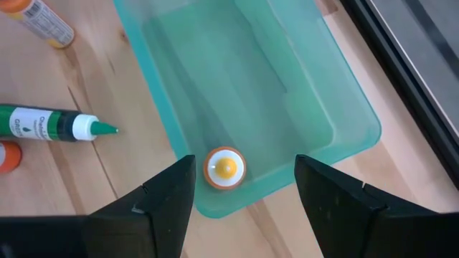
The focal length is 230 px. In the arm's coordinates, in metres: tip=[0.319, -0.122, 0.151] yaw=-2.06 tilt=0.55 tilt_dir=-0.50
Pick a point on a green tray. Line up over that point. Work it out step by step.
Green tray: at (315, 94)
Going straight down, the gripper lands at: (243, 170)
Error right in the picture ≈ 0.096 m
Error up in the picture ≈ 0.094 m
Picture right, in the arm's axes = (cos(yaw), sin(yaw)) = (cos(-2.06), sin(-2.06)) = (-0.470, -0.883)
Picture up, in the arm's axes = (-sin(yaw), cos(yaw)) = (0.883, -0.470)
Move = error right × picture right + error up × picture up = 0.096 × (-0.470, -0.883) + 0.094 × (0.883, -0.470) = (0.038, -0.129) m
New position = tip + move = (0.319, -0.122) + (0.038, -0.129) = (0.357, -0.251) m
Distance to move = √(0.038² + (-0.129)²) = 0.134 m
Lined up already (within 0.02 m)? 0.134 ≥ 0.02, so no
